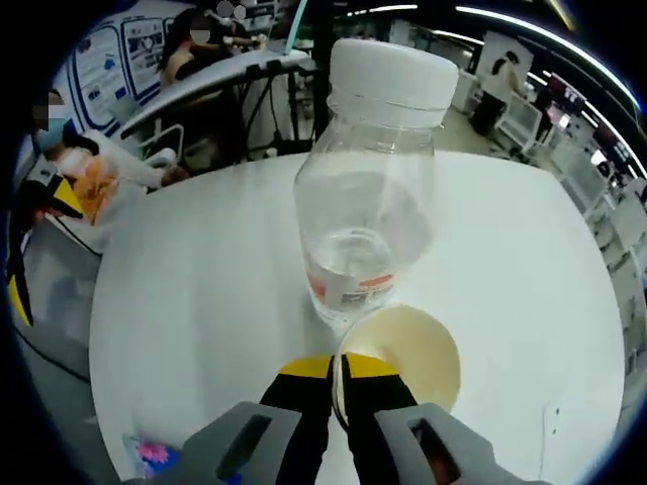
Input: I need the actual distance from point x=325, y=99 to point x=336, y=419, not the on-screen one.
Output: 504 millimeters
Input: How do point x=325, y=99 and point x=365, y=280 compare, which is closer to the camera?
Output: Point x=365, y=280
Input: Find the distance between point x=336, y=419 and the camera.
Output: 130 millimeters
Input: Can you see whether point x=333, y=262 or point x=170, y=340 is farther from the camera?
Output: Point x=170, y=340
